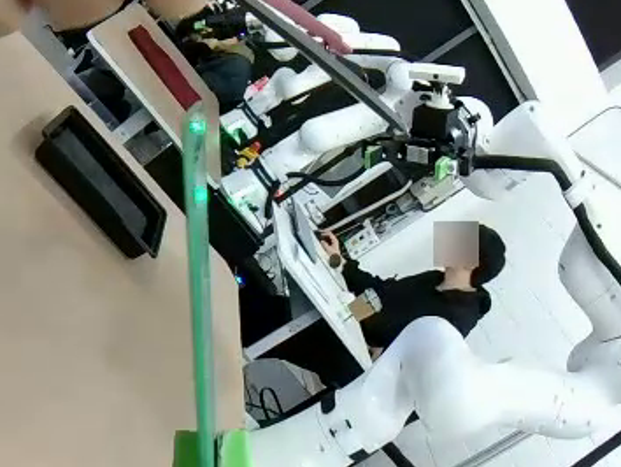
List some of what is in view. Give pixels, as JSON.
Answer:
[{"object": "PCB", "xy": [200, 288]}]

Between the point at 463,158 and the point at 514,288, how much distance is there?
3204mm

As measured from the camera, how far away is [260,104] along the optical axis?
2.646m

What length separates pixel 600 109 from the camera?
4710 mm

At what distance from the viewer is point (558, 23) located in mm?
4470

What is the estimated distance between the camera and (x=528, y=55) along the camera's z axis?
4548mm

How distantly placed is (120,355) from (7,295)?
0.132 m

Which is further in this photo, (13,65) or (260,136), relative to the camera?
(260,136)

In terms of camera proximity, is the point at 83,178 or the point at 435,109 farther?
the point at 435,109

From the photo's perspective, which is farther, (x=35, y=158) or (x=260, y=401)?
(x=260, y=401)

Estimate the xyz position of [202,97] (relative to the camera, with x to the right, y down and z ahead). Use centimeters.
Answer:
(-42.2, -55.2, 250.1)

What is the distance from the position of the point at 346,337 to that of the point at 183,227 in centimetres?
136.4

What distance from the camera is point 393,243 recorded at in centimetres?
471.3

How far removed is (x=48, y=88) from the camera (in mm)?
770

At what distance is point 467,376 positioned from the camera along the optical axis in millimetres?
853

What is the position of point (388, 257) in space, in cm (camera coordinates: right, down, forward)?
(57.1, 16.6, 461.8)

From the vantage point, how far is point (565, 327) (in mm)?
3376

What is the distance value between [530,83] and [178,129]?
11.938 feet
